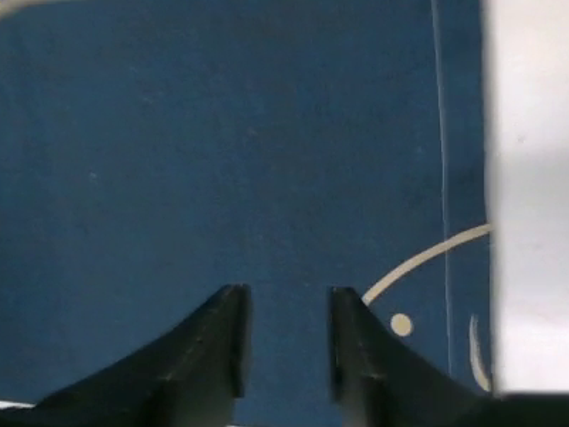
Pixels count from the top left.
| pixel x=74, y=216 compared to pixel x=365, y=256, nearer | pixel x=365, y=256 |
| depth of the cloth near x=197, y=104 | 0.279m |
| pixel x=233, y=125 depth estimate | 0.274m |
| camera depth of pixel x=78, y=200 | 0.322m |
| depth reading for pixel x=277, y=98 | 0.263m |
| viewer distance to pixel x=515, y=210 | 0.237m |
